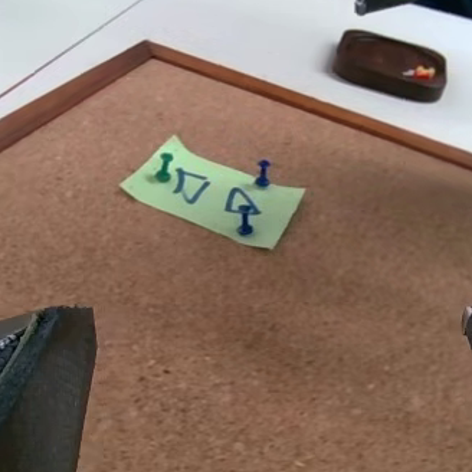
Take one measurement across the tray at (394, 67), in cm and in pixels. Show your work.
Real span ≈ 9.1 cm
Edges: (336, 52), (447, 82)
Apparent span = sqrt((447 - 336)^2 + (82 - 52)^2) = 115 px
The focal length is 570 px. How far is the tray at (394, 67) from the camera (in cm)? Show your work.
Depth = focal length * real span / apparent span = 570 * 9.1 / 115 = 45.1 cm
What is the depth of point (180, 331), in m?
0.209
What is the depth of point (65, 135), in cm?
29.5
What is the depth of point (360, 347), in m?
0.217
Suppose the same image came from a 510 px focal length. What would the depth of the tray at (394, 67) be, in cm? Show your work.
Depth = focal length * real span / apparent span = 510 * 9.1 / 115 = 40.4 cm
